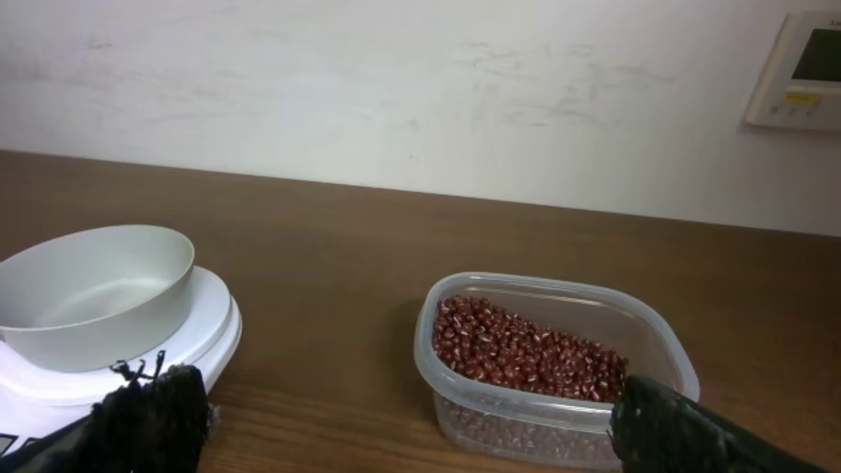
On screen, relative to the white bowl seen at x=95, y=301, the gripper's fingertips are lower.
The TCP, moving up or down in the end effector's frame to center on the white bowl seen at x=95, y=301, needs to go 105 mm down.
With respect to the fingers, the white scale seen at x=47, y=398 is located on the left.
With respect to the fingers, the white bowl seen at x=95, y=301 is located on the left.
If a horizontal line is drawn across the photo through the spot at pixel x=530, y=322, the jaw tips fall below it.
